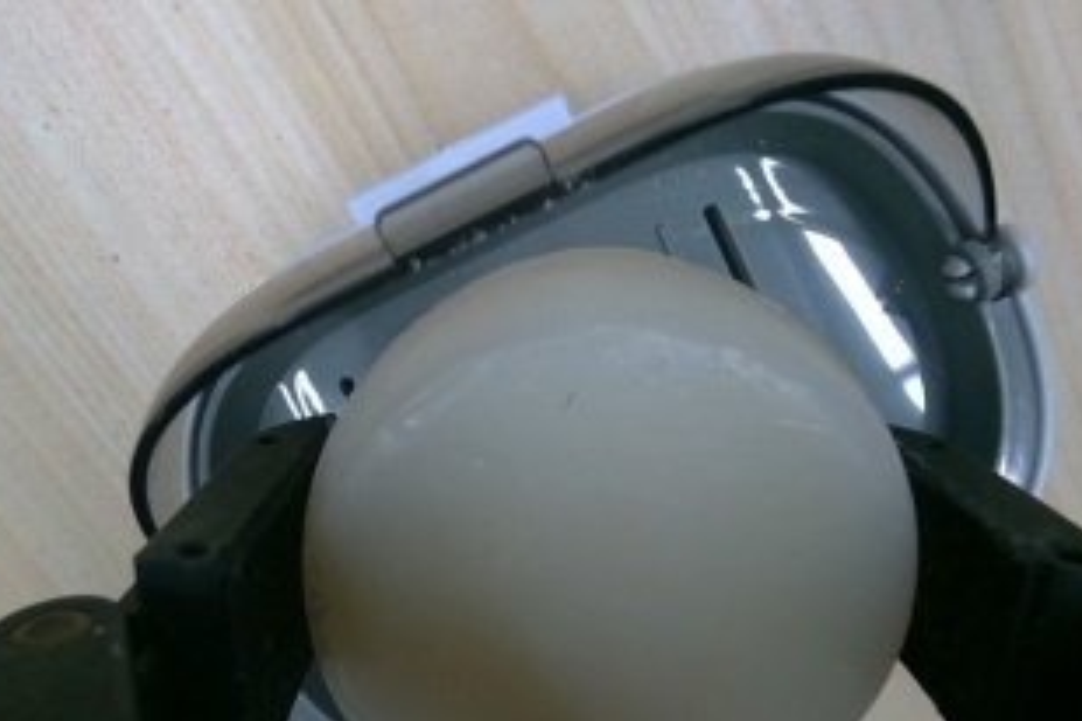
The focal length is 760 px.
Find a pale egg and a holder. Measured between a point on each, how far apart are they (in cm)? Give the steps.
Pale egg: pixel (607, 540), depth ≈ 7.2 cm
Holder: pixel (835, 225), depth ≈ 12.5 cm
Difference across the image ≈ 6.1 cm
Depth difference = 12.5 - 7.2 = 5.3 cm
Distance = √(difference across the image² + depth difference²) = √(6.1² + 5.3²) = 8.1 cm
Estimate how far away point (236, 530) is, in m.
0.07
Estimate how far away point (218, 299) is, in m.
0.15
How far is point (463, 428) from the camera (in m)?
0.07
